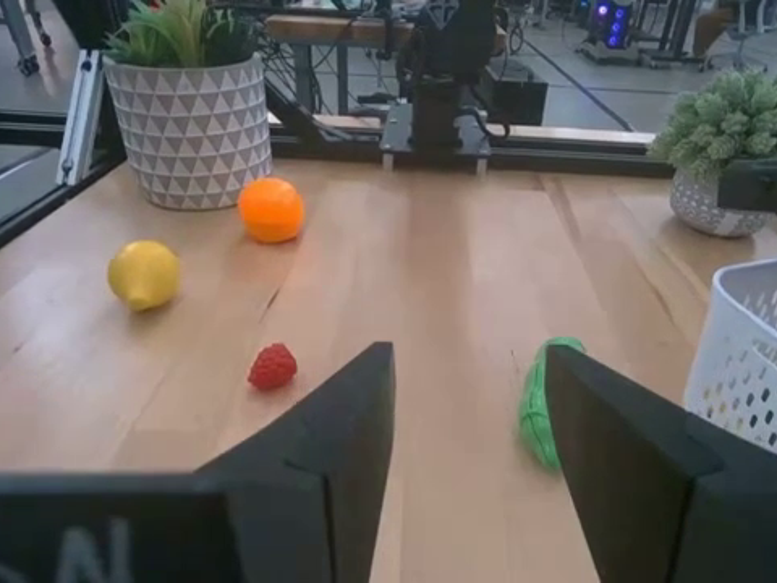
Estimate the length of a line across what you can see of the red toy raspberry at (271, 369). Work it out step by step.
Real size ≈ 2.7 cm
Edges: (257, 388), (287, 350)
Size in the image = √((287 − 257)² + (388 − 350)²) = 48 px
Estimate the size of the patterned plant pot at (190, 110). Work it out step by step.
Real size ≈ 12.3 cm
Edges: (123, 137), (267, 126)
Size in the image = √((267 − 123)² + (137 − 126)²) = 144 px
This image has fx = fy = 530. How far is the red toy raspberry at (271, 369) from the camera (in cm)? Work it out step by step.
Distance = focal length × real size ÷ size in the image = 530 × 2.7 ÷ 48 = 29.8 cm
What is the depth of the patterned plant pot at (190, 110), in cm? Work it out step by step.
Distance = focal length × real size ÷ size in the image = 530 × 12.3 ÷ 144 = 45.3 cm
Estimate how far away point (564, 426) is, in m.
0.099
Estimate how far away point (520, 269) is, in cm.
43.1
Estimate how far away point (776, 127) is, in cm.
42.5
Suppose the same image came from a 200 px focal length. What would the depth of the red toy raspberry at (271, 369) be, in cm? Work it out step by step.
Distance = focal length × real size ÷ size in the image = 200 × 2.7 ÷ 48 = 11.2 cm
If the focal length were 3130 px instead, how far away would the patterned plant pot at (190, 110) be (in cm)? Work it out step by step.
Distance = focal length × real size ÷ size in the image = 3130 × 12.3 ÷ 144 = 267.4 cm
